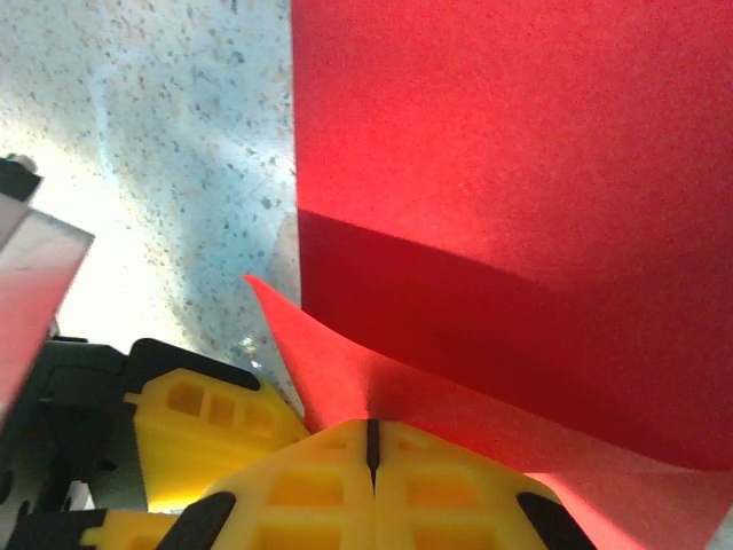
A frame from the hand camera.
Could you estimate how far the spot at pixel (229, 468) is from the camera (mm)? Answer in JSON. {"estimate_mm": 126}
From this vantage point, how far off is the spot at pixel (293, 210) (mm)? Answer in JSON. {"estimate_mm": 116}
Find the distance between the spot at pixel (567, 71) and the camera. Give it in mm. Answer in JSON. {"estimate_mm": 66}
Which of the two, the spot at pixel (39, 437) or the spot at pixel (397, 68), is further from the camera? Answer in JSON. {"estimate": "spot at pixel (39, 437)"}
